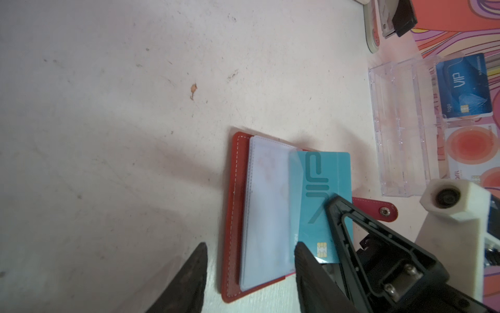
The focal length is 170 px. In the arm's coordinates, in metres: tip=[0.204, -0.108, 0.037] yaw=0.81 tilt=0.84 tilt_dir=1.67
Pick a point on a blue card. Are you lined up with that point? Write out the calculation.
Blue card: at (323, 171)
Where the gripper would land if it went straight down: (225, 240)
Gap right in the picture ≈ 0.084 m
Gap up in the picture ≈ 0.044 m
Picture right, in the arm's axes = (cos(yaw), sin(yaw)) = (cos(0.81), sin(0.81)) = (0.689, 0.724)
Picture up, in the arm's axes = (-sin(yaw), cos(yaw)) = (-0.724, 0.689)
Move = gap right * picture right + gap up * picture up = 0.084 * (0.689, 0.724) + 0.044 * (-0.724, 0.689) = (0.026, 0.091) m
New position = tip + move = (0.204, -0.108) + (0.026, 0.091) = (0.230, -0.017) m
Length of the move = sqrt(0.026^2 + 0.091^2) = 0.095 m
Lined up (within 0.02 m)? 0.095 >= 0.02, so no
